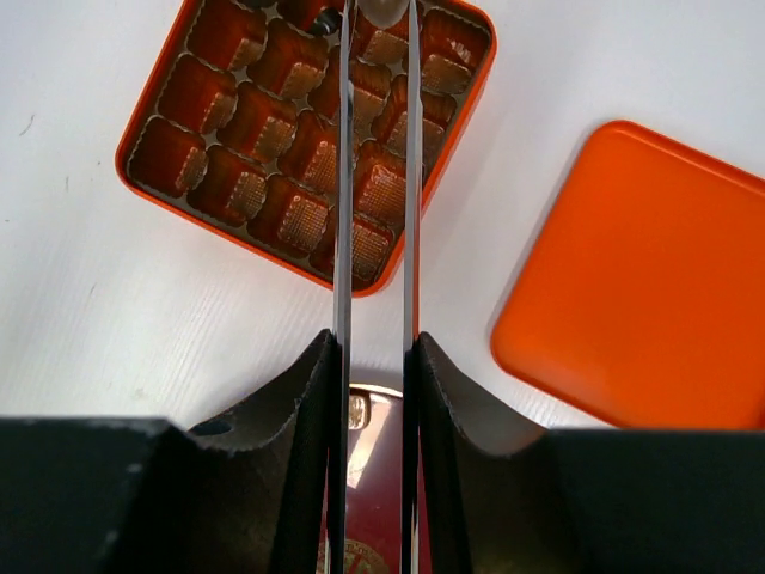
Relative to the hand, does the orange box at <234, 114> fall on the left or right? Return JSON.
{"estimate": "left"}

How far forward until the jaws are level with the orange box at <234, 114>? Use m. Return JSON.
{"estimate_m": 0.194}

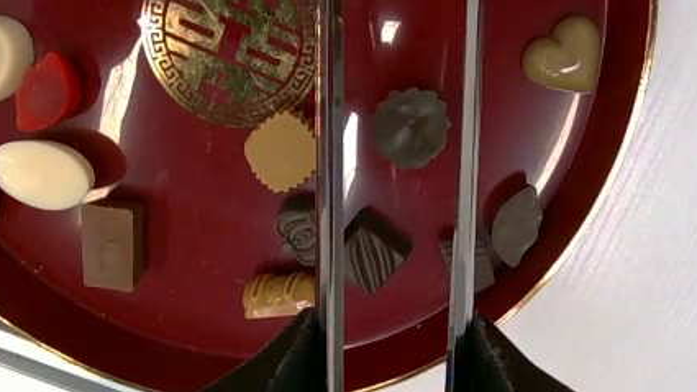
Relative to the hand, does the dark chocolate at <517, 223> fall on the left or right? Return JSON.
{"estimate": "right"}

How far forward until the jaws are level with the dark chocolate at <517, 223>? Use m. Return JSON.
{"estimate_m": 0.087}

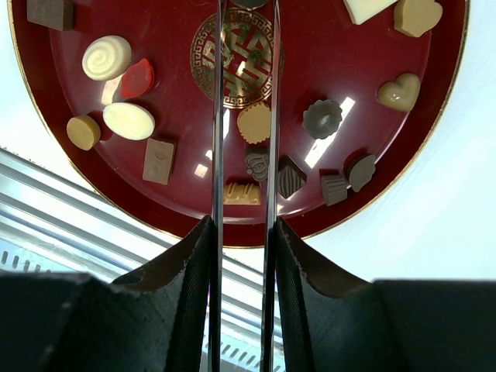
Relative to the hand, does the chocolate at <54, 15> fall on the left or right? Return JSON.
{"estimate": "left"}

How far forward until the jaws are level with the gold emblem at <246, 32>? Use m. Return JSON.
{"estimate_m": 0.142}

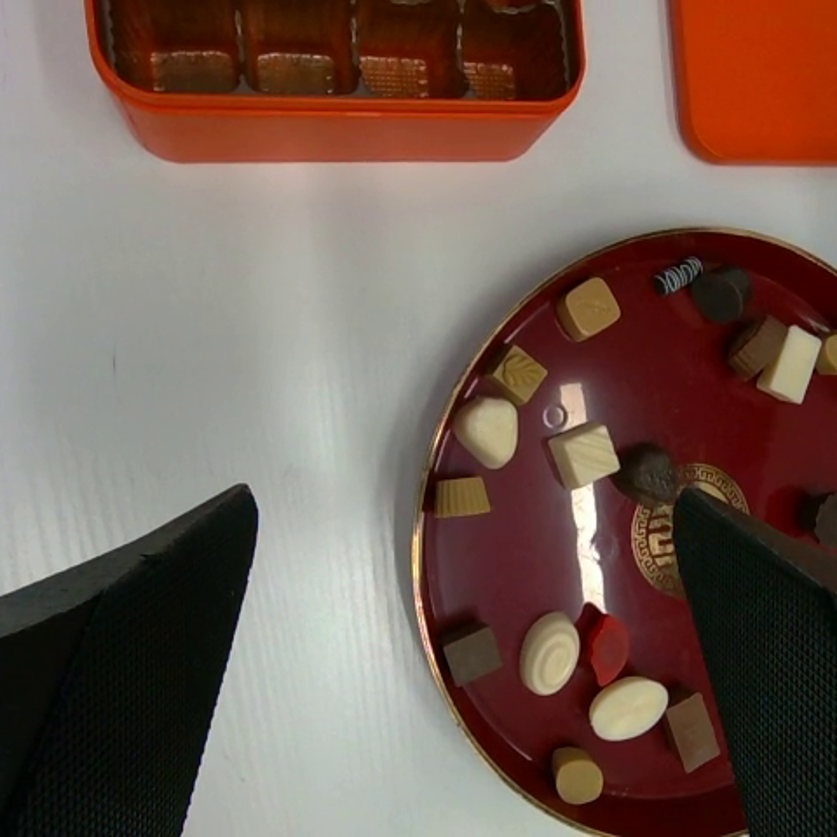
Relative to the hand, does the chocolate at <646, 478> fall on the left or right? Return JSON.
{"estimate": "right"}

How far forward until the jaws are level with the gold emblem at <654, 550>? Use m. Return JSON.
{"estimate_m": 0.090}

